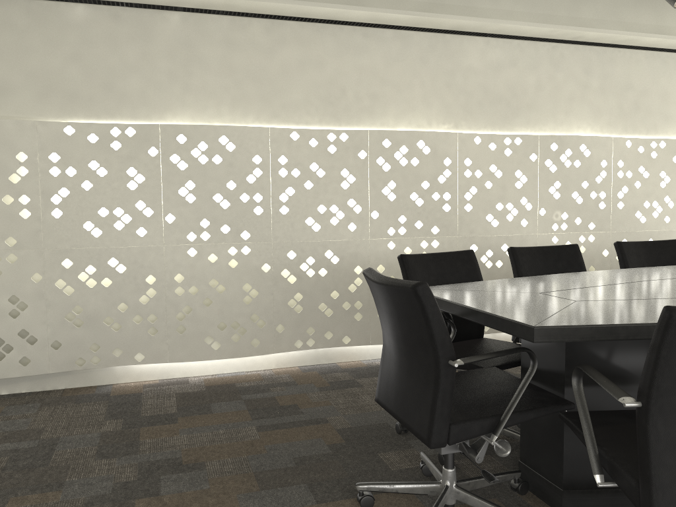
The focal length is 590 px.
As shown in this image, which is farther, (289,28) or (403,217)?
(403,217)

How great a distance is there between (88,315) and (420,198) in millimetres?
2044

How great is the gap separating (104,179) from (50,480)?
157cm

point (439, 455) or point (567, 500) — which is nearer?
point (567, 500)

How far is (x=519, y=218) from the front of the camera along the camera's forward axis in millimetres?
3829

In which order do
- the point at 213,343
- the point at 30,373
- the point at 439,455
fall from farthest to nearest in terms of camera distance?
the point at 213,343 > the point at 30,373 > the point at 439,455

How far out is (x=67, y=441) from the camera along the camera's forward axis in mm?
2415

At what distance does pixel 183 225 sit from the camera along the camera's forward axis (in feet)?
10.6

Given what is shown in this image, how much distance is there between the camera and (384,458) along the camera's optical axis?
2220 millimetres

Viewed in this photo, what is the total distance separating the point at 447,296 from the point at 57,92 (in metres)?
2.35

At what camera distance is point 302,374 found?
335cm

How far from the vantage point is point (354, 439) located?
2404mm

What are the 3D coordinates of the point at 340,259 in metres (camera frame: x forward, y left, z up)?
(3.48, -0.02, -0.03)

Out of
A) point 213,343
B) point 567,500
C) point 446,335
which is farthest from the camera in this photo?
point 213,343

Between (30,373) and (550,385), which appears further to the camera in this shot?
(30,373)

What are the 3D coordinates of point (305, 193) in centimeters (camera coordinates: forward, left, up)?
(340, 19, 35)

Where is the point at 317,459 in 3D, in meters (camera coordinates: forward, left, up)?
(2.21, 0.08, -0.78)

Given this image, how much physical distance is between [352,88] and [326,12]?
47 centimetres

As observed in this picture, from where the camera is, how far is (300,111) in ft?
11.2

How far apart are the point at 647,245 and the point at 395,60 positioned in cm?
178

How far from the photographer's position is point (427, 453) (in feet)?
7.40

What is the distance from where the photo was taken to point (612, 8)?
4015 millimetres

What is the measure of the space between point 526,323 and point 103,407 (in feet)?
7.22
